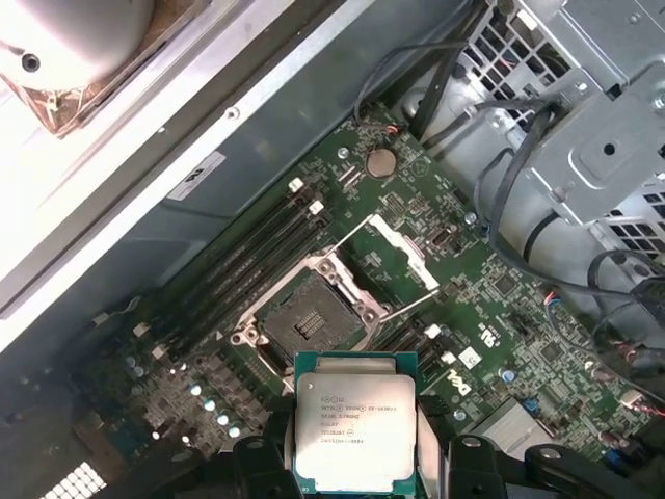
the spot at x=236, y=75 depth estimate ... 144 mm
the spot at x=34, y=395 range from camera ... 237 mm
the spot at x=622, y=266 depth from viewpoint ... 306 mm
